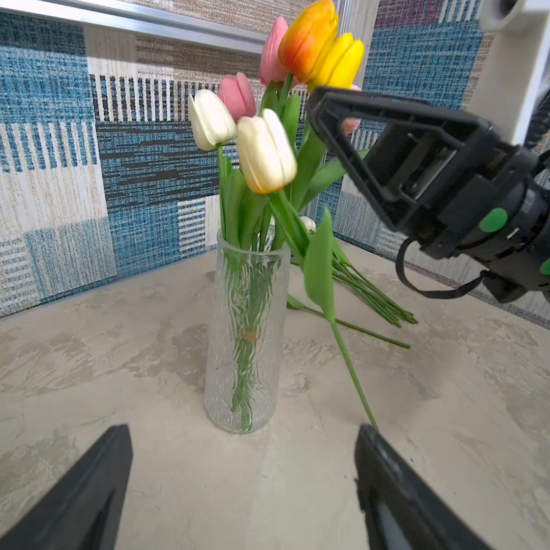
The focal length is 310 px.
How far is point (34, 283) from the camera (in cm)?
50.7
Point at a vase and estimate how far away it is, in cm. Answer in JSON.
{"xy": [249, 300], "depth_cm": 26.3}
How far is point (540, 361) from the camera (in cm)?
46.1
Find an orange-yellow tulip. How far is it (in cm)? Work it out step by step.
Position in the image: (310, 35)
Endpoints: (289, 26), (329, 48)
Apparent size = sqrt((329 - 289)^2 + (48 - 26)^2) = 46 px
True size ≈ 3.0 cm
Depth = focal length * true size / apparent size = 310 * 3.0 / 46 = 20.2 cm
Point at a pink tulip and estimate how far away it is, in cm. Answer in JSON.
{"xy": [237, 94], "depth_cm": 25.4}
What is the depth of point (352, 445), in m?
0.329
